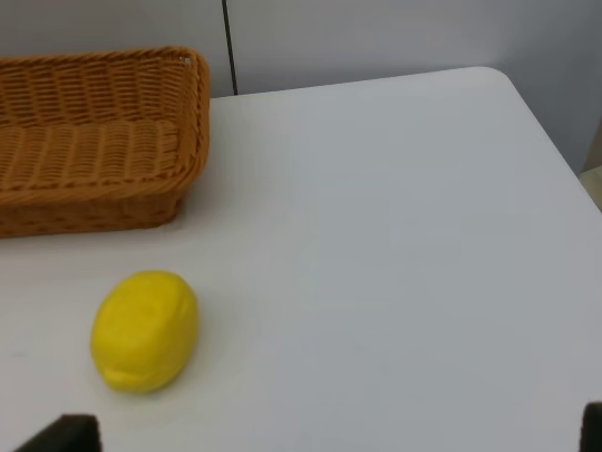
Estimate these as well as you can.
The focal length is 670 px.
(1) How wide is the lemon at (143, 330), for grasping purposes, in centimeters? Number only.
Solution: 6.7
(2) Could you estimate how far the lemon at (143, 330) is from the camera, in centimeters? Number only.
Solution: 40.3
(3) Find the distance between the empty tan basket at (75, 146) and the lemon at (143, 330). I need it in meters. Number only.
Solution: 0.286
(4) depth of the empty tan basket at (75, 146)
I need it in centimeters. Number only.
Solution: 61.7
